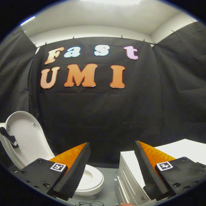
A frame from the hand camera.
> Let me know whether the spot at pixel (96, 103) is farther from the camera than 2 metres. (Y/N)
N.
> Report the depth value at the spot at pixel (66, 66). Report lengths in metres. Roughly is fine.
1.22 metres.
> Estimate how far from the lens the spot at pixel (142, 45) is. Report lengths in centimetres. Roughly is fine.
116 centimetres.
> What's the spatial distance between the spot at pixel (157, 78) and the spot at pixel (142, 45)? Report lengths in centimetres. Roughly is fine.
75 centimetres.
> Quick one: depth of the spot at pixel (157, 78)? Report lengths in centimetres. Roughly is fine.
110 centimetres.
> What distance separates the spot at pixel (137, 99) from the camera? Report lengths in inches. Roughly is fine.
44 inches.
